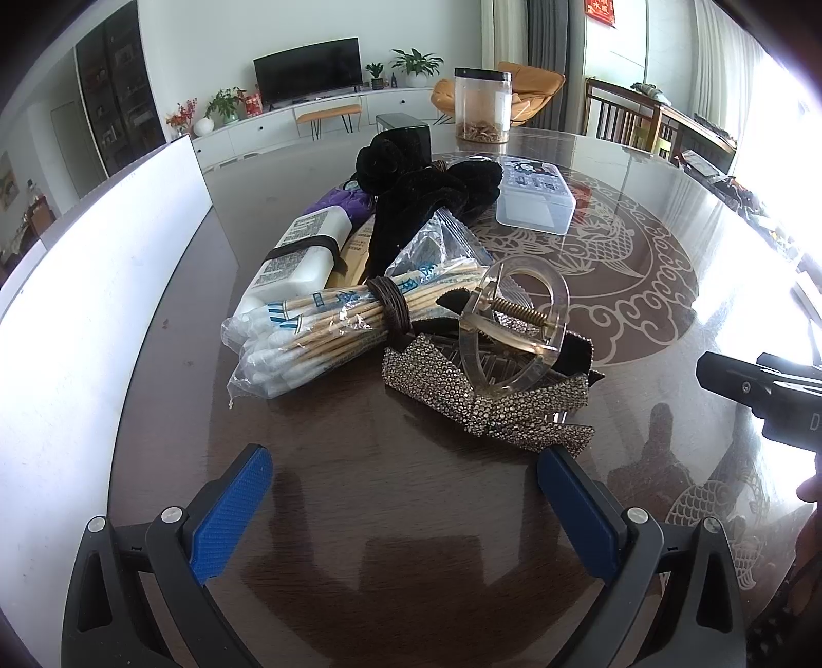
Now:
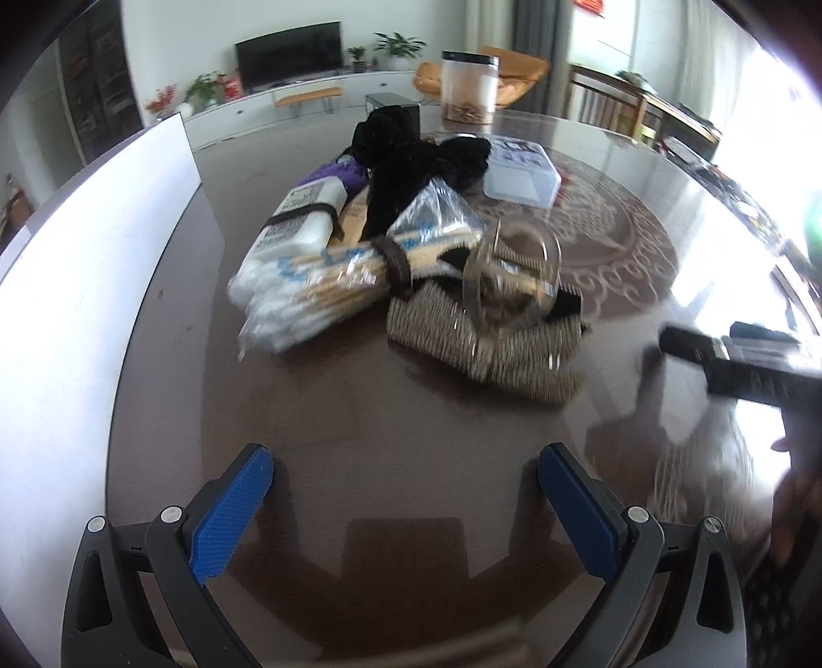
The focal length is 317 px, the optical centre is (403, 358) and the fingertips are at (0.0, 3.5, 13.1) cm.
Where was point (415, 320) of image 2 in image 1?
[410, 371]
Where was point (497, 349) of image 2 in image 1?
[494, 407]
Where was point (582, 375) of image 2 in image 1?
[588, 429]
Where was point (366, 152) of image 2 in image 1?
[370, 180]
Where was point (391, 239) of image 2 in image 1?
[389, 280]
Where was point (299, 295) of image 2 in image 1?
[289, 344]
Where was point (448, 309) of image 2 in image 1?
[443, 362]
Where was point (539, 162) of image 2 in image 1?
[554, 186]
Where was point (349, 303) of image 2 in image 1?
[344, 349]
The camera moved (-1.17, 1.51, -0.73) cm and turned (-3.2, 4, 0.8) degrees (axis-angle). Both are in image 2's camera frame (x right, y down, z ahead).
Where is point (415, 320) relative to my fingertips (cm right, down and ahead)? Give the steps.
In image 1: (410, 371)
Lens distortion: small
Corrected for the turn = (410, 371) rotated by (3.2, -4, -0.8) degrees = (388, 353)
Shift in y = 353 − 320 = 33 px
Pixels from centre = 353 − 358 = -5 px
Depth = (focal length × move down − pixels from centre × move ahead) / shift = (317 × 1.51 − (-5) × (-0.73)) / 33 = (478.67 − 3.65) / 33 = 475.02 / 33 = 14.4 cm
Right of the camera = (x − centre x) × depth / focal length = (415 − 403) × 14.4 / 317 = 0.5 cm
Down from the camera = (y − centre y) × depth / focal length = (320 − 358) × 14.4 / 317 = -1.7 cm
Offset = (right, down, depth) − fingertips = (0.5, -1.7, 14.4) − (0.0, 3.5, 13.1) = (0.5, -5.2, 1.3) cm
Is that point where the fingertips would close? no
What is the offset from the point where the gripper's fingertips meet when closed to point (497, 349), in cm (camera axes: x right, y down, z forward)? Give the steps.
In image 1: (494, 407)
Lens distortion: small
Corrected for the turn = (494, 407) rotated by (3.2, -4, -0.8) degrees = (470, 387)
Shift in y = 387 − 349 = 38 px
Pixels from centre = 387 − 358 = 29 px
Depth = (focal length × move down − pixels from centre × move ahead) / shift = (317 × 1.51 − 29 × (-0.73)) / 38 = (478.67 − (-21.17)) / 38 = 499.84 / 38 = 13.2 cm
Right of the camera = (x − centre x) × depth / focal length = (497 − 403) × 13.2 / 317 = 3.9 cm
Down from the camera = (y − centre y) × depth / focal length = (349 − 358) × 13.2 / 317 = -0.4 cm
Offset = (right, down, depth) − fingertips = (3.9, -0.4, 13.2) − (0.0, 3.5, 13.1) = (3.9, -3.9, 0.1) cm
Is that point where the fingertips would close? no
